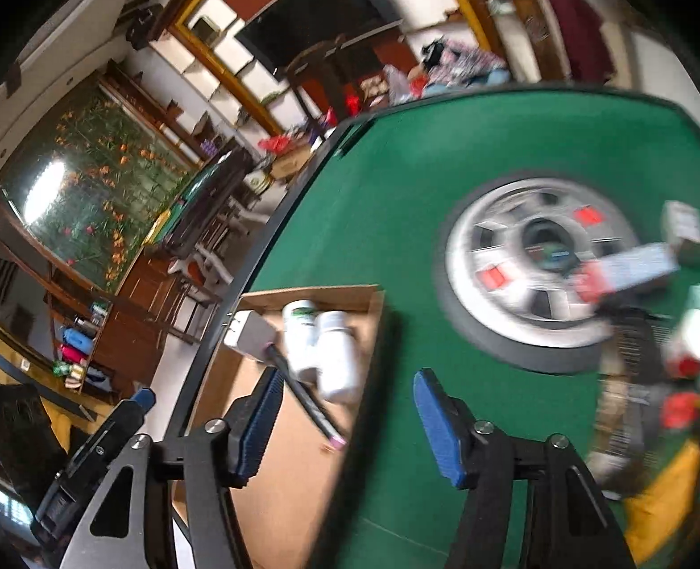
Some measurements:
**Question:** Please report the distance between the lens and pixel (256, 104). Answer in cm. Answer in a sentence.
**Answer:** Pixel (256, 104) sits 225.3 cm from the camera.

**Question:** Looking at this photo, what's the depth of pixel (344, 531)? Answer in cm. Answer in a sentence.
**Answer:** In camera coordinates, pixel (344, 531) has a depth of 14.6 cm.

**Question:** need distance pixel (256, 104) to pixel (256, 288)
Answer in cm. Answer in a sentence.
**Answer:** The distance from pixel (256, 104) to pixel (256, 288) is 276.2 cm.

